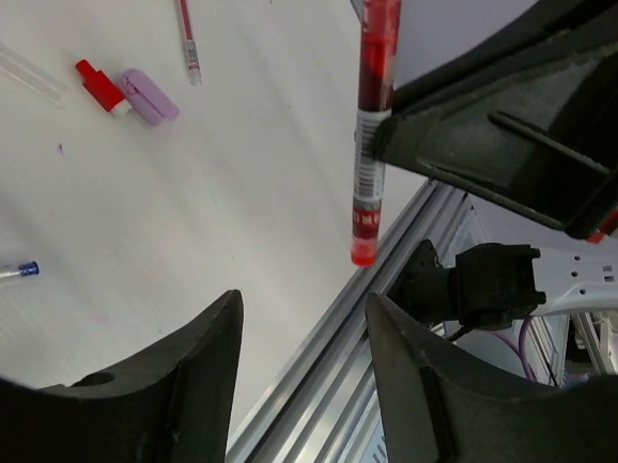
Drag the pale purple cap at (144, 95) horizontally toward the nearest side edge of the frame. Which of its sides is at the front, right or left?
Answer: Left.
Suppose you trimmed away the right half of the picture. Would most of the blue cap at (30, 268) remain?
Answer: Yes.
If some code reports x(the pale purple cap at (144, 95)) > x(the blue cap at (30, 268)) for this photo, which way across the image, right or left, does its x-axis run?
Answer: Right.
If the photo were read like a map with north at the top, which of the blue cap at (30, 268) or the red cap at (96, 82) would be further north?
Answer: The red cap.
